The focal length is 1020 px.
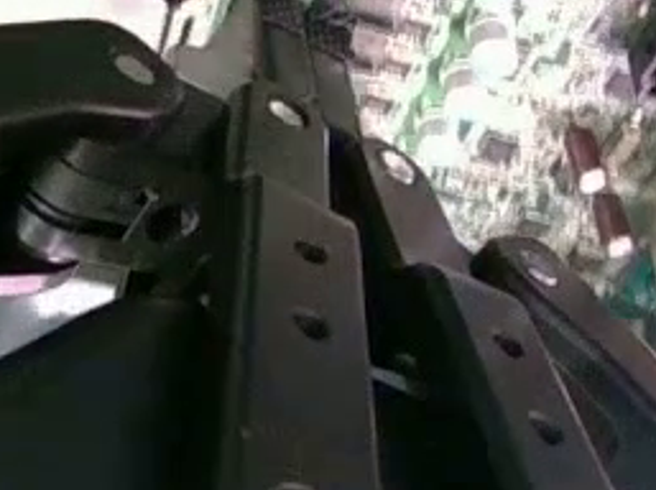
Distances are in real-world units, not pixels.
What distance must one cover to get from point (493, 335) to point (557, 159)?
0.12m

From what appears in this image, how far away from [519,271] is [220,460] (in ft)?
0.20

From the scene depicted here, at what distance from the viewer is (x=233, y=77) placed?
136 millimetres

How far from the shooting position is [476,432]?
8.5 cm

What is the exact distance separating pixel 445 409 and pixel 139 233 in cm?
3.9

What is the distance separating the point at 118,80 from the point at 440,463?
0.167 ft

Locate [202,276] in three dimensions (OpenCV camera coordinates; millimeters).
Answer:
(-12, 3, 95)

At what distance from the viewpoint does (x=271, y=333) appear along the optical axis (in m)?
0.08

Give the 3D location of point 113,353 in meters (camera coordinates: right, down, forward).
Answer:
(-0.017, 0.008, 0.080)

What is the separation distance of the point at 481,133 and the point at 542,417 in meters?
0.13

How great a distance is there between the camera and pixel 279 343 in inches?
3.10

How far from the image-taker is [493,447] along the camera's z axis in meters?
0.08

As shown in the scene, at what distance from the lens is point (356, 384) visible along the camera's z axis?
0.262 ft

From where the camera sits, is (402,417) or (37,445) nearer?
(37,445)

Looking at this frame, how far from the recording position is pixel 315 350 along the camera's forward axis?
8.0 centimetres

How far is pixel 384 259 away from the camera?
0.11 metres

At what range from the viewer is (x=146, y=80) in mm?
112

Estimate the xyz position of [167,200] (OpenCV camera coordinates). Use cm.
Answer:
(-1.8, -0.5, 11.0)

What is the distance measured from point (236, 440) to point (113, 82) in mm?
51

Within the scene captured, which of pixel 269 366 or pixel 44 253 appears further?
pixel 44 253
